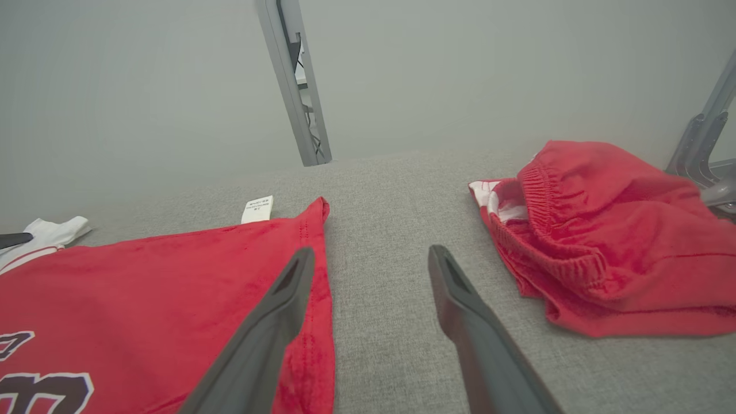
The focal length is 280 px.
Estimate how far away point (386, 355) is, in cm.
15.2
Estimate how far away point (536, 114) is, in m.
0.657
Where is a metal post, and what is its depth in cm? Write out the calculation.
Pixel: (294, 87)
Edges: (278, 84), (314, 76)
Size in pixels = √((314 − 278)² + (84 − 76)²) = 37 px
Physical size ≈ 7.6 cm
Depth = focal length × physical size ÷ size in pixels = 280 × 7.6 ÷ 37 = 57.5 cm
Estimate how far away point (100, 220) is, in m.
0.316
